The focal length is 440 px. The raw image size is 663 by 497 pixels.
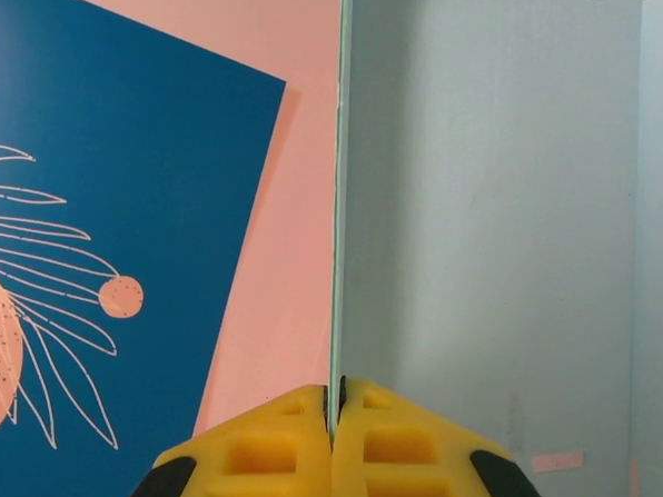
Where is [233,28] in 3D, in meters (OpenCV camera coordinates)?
(-0.089, -0.200, 0.392)

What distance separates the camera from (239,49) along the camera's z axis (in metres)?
0.395

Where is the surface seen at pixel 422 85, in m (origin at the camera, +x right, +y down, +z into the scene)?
(0.028, -0.051, 0.136)

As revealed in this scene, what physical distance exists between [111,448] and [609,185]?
412 mm

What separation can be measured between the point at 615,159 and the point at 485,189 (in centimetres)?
5.1

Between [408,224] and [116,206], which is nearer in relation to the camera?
[408,224]

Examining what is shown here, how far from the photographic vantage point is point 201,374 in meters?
0.398

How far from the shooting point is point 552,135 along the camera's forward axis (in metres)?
0.146

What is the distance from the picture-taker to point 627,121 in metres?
0.152

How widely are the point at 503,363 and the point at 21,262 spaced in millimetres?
367

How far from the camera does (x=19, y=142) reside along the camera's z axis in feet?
1.116

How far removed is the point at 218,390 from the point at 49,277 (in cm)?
17.4

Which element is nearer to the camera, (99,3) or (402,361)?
(402,361)

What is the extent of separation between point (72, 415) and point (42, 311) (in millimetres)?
91

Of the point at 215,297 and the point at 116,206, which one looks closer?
the point at 116,206

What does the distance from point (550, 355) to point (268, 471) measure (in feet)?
0.361

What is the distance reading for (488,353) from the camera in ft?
0.459

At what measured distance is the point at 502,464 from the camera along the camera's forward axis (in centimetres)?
6.2

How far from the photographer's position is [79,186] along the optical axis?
35.6 cm

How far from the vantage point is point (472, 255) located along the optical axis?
0.139 m

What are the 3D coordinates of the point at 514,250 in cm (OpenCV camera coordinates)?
(5.9, 0.1, 14.2)
